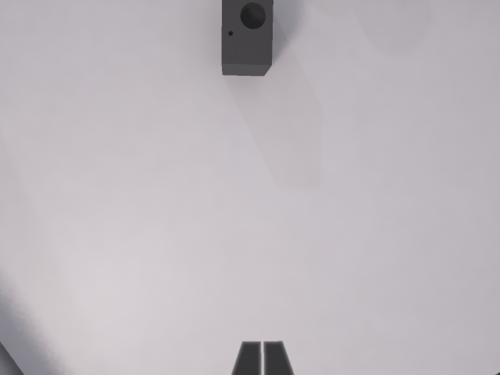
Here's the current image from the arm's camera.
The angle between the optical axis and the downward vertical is 8°.
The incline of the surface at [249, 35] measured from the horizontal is 0°.
